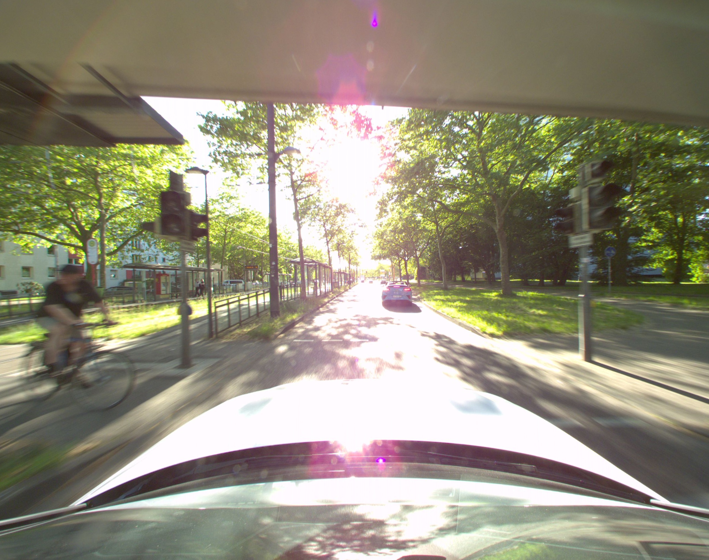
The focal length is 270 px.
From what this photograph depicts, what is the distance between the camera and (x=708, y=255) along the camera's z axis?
66.0 feet

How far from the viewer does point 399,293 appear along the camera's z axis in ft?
47.9

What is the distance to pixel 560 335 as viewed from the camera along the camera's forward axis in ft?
22.4

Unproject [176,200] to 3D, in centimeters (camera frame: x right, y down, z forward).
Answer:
(-321, -135, 465)

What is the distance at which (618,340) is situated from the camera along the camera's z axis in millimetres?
6001

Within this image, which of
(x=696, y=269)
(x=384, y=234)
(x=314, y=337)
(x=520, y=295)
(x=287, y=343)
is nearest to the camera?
(x=287, y=343)

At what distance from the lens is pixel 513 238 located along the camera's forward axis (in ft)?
90.8

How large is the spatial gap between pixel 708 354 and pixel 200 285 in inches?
1052

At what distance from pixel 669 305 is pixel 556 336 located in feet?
28.2

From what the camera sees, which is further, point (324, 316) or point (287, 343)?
point (324, 316)

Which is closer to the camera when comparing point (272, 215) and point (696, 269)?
point (272, 215)

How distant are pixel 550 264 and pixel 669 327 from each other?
778 inches

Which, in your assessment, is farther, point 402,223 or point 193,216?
point 402,223

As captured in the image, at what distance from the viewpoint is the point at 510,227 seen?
27760 mm

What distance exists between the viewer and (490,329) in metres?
7.25

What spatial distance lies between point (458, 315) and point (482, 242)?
979 inches

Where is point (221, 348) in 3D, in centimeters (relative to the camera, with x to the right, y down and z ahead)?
(-312, 156, 598)

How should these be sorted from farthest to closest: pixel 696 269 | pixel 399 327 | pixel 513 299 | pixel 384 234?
pixel 384 234 > pixel 696 269 > pixel 513 299 > pixel 399 327

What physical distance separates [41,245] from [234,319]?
33791 mm

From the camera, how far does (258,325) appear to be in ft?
24.5

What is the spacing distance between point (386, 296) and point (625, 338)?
9.74m

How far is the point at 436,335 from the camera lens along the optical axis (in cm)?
726

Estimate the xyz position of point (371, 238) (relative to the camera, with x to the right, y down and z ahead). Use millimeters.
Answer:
(1846, -6432, 42639)
